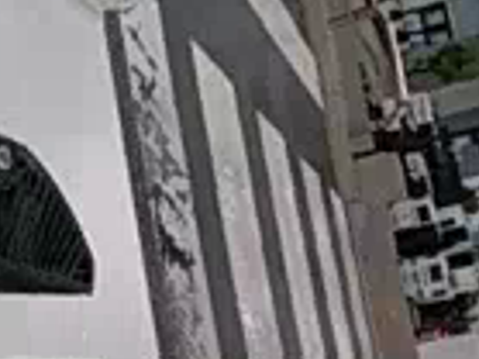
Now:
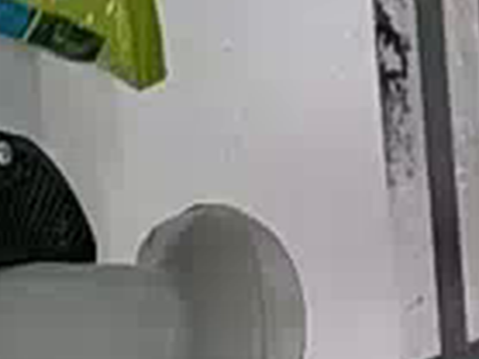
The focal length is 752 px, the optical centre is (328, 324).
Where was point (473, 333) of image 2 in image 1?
out of view
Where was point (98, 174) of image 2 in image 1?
out of view
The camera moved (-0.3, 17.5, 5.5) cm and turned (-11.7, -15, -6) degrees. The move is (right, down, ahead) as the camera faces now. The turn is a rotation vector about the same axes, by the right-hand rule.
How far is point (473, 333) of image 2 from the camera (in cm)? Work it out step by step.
Same point in image 1: out of view, so can't triangulate
Estimated depth ~ 330.0 cm
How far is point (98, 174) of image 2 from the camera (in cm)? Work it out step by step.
Same point in image 1: out of view, so can't triangulate
Estimated depth ~ 33.9 cm
